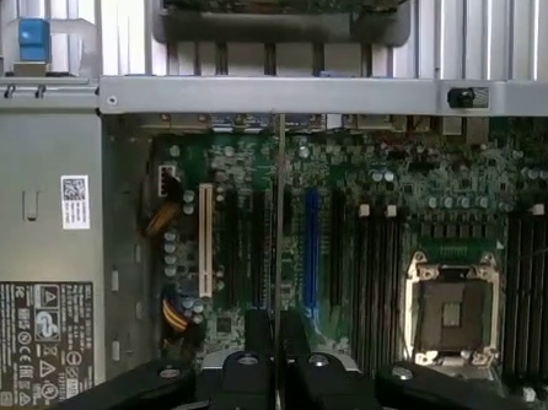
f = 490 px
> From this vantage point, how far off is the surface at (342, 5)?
Approximately 0.326m
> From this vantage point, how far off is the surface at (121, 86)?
Approximately 0.215m
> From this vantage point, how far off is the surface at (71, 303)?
Approximately 0.227m
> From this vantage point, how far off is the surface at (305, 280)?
Approximately 0.387m
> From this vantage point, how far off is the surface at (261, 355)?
Approximately 0.117m
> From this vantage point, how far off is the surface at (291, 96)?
Approximately 0.224m
